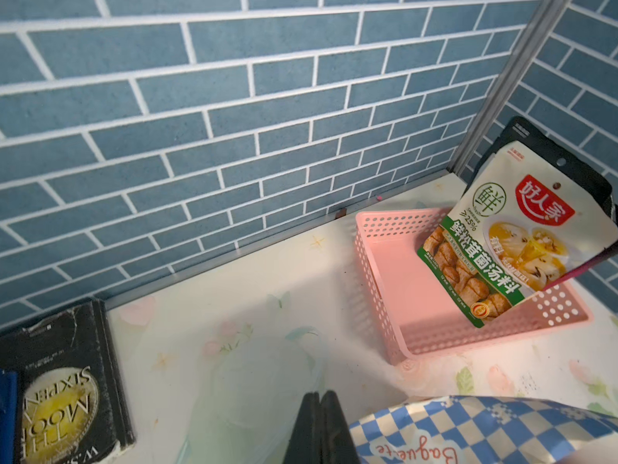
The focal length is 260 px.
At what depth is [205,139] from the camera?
34.7 cm

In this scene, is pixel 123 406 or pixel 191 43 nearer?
pixel 191 43

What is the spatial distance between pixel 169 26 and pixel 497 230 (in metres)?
0.47

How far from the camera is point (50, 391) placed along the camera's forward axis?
1.132 feet

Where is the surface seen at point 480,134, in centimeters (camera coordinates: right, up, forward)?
(43.0, 22.4, 64.2)

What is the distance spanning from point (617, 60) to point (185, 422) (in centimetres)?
85.5

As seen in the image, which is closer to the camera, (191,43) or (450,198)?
(191,43)

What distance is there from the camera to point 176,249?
451 mm

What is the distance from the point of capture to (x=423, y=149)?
60.3 centimetres

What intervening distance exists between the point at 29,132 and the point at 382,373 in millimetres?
500

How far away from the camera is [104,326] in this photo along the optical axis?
0.40 meters

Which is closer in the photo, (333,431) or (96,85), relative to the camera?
(333,431)

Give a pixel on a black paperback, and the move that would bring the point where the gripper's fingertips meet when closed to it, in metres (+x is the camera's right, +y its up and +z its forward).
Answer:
[62,381], offset (-0.337, -0.133, 0.261)

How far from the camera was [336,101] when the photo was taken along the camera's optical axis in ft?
1.32

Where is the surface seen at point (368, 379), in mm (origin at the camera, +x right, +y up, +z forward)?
(93, -216, 387)

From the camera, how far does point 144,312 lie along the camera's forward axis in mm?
434

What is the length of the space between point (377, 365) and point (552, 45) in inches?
25.30

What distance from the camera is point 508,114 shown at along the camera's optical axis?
0.59 m
